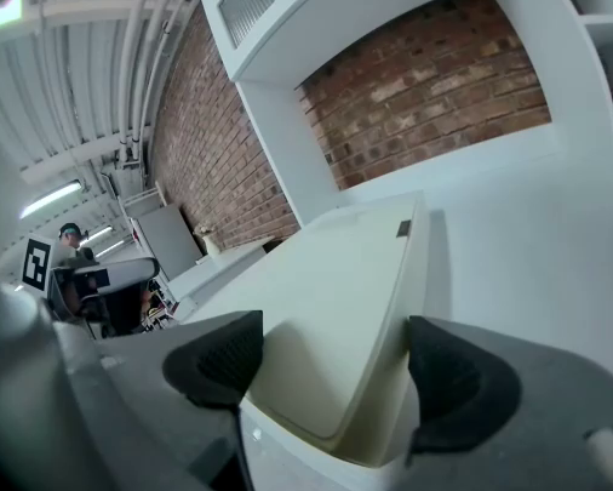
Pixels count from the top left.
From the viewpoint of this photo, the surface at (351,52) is 40.1 cm away.
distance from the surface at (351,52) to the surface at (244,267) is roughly 105.7 cm
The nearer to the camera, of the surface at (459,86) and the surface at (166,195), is the surface at (459,86).
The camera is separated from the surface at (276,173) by 46.5 cm.
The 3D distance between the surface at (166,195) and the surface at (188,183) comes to 119.6 cm.
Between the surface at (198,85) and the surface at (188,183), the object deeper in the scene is the surface at (188,183).
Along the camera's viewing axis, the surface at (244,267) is 97.1 cm out.
